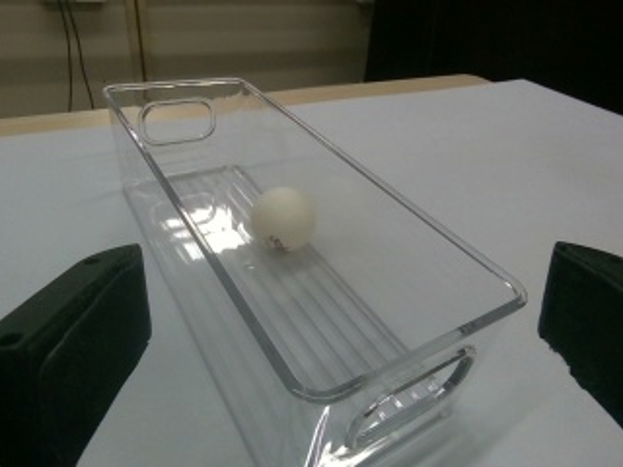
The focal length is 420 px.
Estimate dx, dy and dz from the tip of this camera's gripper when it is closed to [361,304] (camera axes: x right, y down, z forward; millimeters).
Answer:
(21, 33, 131)

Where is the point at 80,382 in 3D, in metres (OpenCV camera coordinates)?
(-0.034, 0.022, 0.061)

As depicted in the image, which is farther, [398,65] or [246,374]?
[398,65]

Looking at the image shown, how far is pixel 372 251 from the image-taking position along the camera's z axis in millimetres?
233

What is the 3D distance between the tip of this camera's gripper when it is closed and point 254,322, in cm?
3.5

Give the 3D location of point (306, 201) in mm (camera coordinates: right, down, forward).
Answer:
(-3, -19, 255)

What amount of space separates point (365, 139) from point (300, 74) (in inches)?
57.76

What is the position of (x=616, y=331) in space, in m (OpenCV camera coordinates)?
(0.052, 0.017, 0.073)

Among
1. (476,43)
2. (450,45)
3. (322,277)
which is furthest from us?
(450,45)

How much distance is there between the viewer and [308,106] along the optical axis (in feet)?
1.596

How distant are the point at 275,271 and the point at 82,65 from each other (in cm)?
140.3

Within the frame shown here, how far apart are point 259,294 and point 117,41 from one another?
1.419 m

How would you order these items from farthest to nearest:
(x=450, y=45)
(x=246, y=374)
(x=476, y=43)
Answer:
(x=450, y=45), (x=476, y=43), (x=246, y=374)

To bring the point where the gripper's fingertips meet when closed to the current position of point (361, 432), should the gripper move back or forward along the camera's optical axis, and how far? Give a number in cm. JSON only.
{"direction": "forward", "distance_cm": 3.7}

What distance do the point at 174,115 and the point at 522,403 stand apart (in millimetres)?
284

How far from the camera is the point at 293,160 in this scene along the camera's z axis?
0.912 ft

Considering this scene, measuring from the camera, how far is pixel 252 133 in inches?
12.48

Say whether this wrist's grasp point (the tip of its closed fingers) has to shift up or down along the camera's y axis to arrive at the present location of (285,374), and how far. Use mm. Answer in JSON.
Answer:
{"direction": "down", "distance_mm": 31}

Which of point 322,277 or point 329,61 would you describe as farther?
point 329,61

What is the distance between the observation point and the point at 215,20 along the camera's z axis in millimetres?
1480

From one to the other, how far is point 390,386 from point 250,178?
0.790 feet

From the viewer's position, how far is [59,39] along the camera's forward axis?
4.113ft

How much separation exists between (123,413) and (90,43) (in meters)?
1.454

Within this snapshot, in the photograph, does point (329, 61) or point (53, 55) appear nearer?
point (53, 55)

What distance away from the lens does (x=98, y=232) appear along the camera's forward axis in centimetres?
26.9

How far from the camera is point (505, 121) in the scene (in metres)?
0.524

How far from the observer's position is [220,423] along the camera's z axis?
182mm
